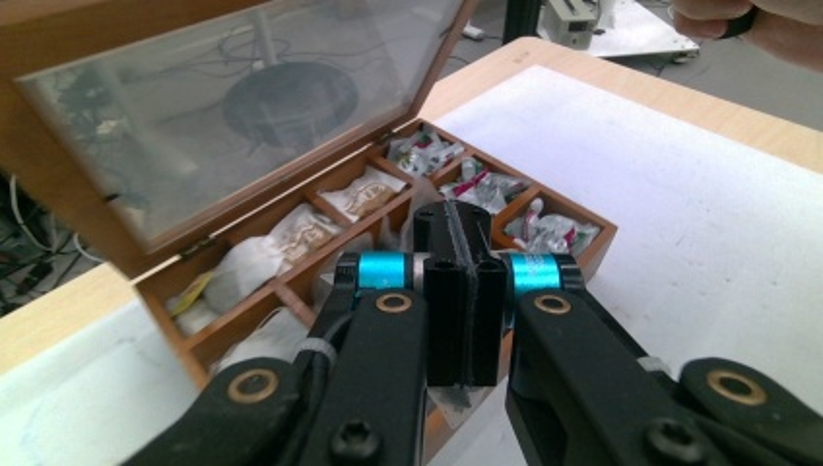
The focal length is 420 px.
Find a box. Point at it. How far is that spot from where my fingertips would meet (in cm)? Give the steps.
Where the fingertips would meet: pixel (450, 256), depth ≈ 11.2 cm
Box: pixel (212, 111), depth ≈ 19.9 cm
Ahead = object depth - fingertip depth = 19.9 - 11.2 = 8.7 cm
Right of the fingertips ≈ -10.5 cm
Down from the fingertips ≈ -6.4 cm
Straight-line distance = √(ahead² + right² + down²) = √(8.7² + (-10.5)² + (-6.4)²) = 15.1 cm
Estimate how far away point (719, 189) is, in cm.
38.9
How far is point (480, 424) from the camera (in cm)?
25.1
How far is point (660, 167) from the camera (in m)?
0.41
